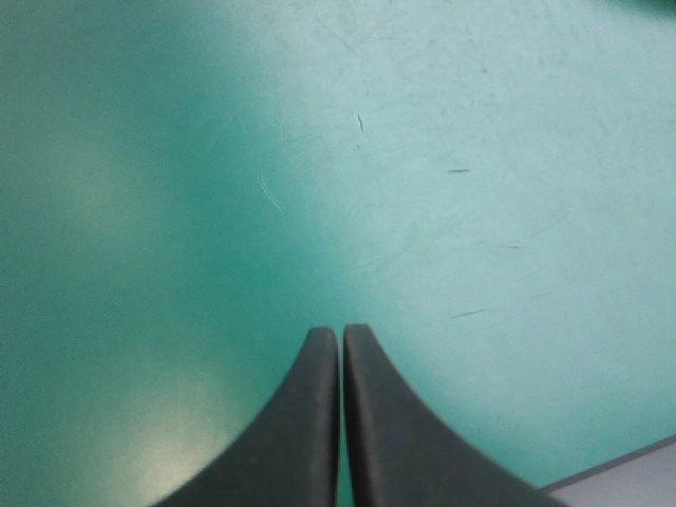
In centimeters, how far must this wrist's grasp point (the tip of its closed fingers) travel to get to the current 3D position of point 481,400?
10.1

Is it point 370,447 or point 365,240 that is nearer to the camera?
point 370,447

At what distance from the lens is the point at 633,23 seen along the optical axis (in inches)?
9.00

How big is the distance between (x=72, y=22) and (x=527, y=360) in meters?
0.26

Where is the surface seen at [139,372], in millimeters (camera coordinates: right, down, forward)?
(-79, 59, 215)

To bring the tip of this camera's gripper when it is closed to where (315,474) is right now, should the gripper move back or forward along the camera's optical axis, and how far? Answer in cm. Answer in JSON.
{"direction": "back", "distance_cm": 5.5}

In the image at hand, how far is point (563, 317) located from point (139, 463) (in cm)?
17.4

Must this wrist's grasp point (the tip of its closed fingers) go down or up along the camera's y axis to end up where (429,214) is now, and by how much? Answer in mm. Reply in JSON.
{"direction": "up", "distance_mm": 37}

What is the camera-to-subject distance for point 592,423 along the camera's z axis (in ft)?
0.63

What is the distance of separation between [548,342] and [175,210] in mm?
163

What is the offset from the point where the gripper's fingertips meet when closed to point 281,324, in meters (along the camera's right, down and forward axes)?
(-0.023, 0.008, 0.094)

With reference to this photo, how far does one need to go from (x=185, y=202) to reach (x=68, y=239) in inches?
2.15

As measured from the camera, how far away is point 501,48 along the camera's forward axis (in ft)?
0.76

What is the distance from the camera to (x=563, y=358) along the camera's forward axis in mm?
198

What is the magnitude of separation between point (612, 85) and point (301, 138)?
0.13m

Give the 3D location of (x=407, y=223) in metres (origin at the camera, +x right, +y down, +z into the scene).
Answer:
(0.031, -0.002, 0.218)

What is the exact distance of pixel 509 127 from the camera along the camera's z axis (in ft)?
0.73

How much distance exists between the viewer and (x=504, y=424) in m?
0.20

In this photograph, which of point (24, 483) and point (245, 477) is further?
point (24, 483)

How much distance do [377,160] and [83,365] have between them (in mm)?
150

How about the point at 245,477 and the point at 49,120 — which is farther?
the point at 49,120

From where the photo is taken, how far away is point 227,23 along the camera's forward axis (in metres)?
0.25

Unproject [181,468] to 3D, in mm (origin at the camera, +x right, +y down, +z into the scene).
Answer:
(-59, 94, 205)

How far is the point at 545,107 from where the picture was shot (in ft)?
0.73

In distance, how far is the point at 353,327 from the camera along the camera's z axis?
115 mm
